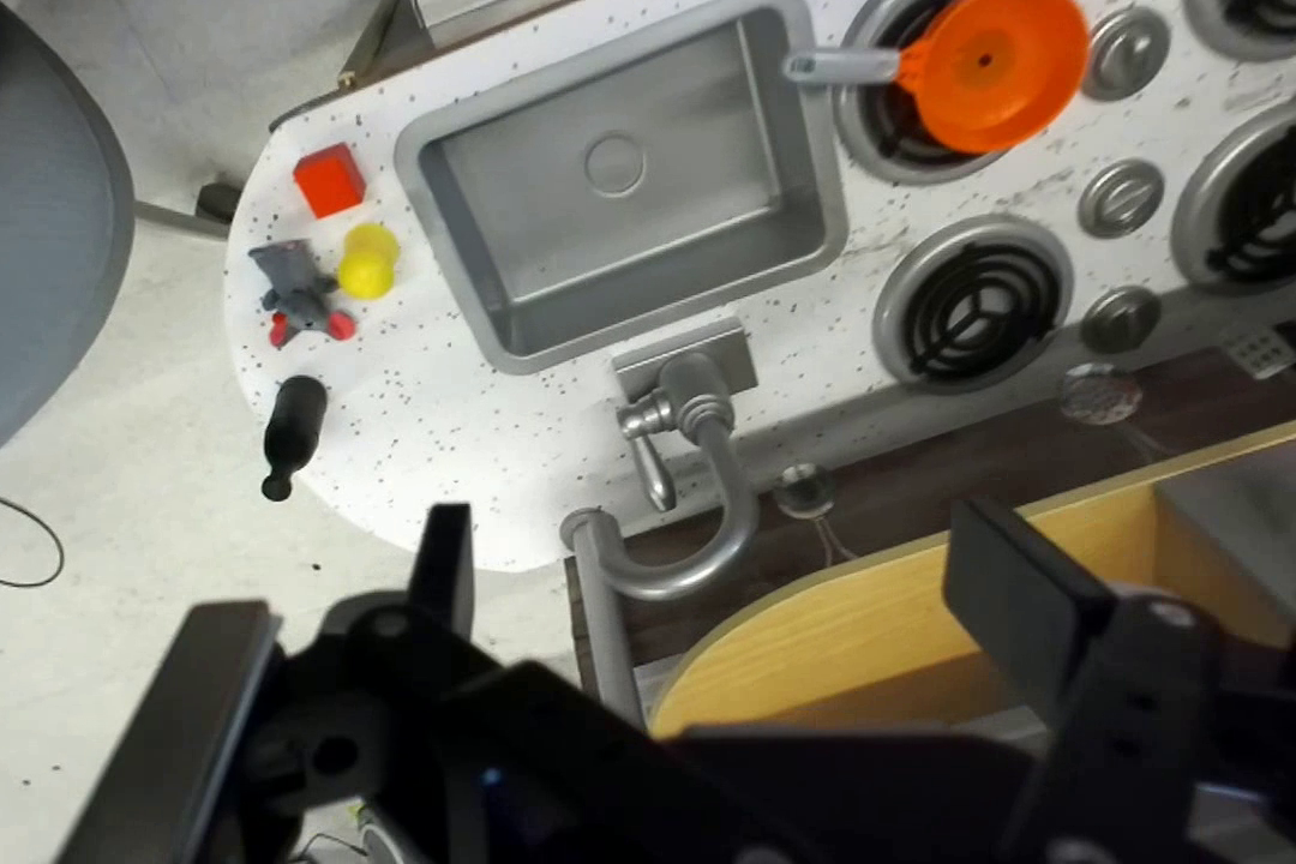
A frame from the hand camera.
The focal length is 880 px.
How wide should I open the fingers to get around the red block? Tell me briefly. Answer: In reality, the red block is 3.5 centimetres wide.
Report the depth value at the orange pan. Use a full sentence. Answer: From where the picture was taken, the orange pan is about 48.3 centimetres away.
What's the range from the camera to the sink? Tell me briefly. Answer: The sink lies at roughly 60.2 centimetres from the camera.
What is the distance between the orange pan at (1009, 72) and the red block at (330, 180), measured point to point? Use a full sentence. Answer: Going straight from the orange pan to the red block covers 37.9 centimetres.
